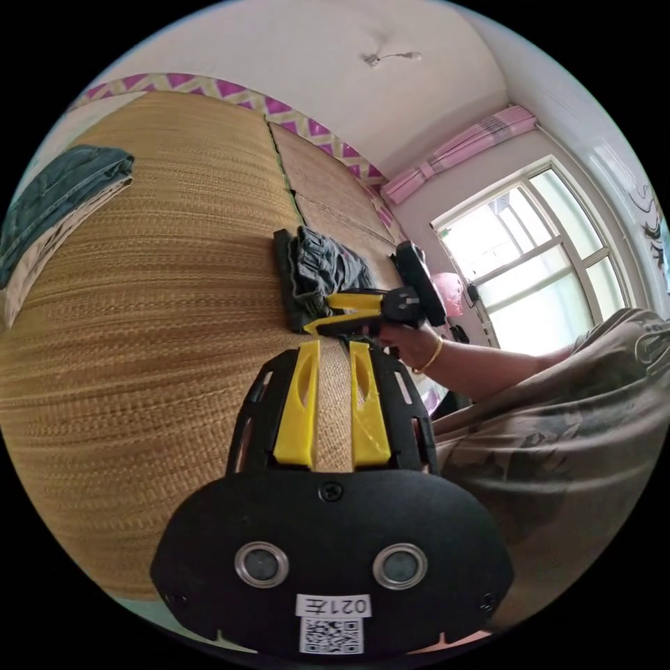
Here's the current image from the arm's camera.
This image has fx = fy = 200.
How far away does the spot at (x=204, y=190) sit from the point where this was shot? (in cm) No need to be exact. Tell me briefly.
Seen from the camera, the spot at (x=204, y=190) lies at a depth of 33 centimeters.
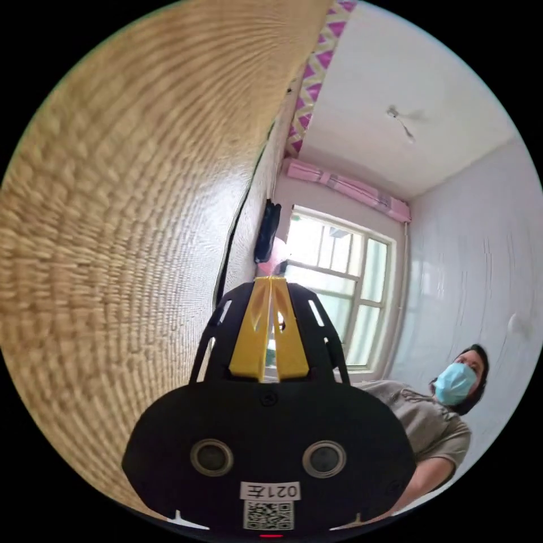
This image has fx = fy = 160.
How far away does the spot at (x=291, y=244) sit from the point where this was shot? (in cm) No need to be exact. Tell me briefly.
Seen from the camera, the spot at (x=291, y=244) lies at a depth of 212 centimeters.
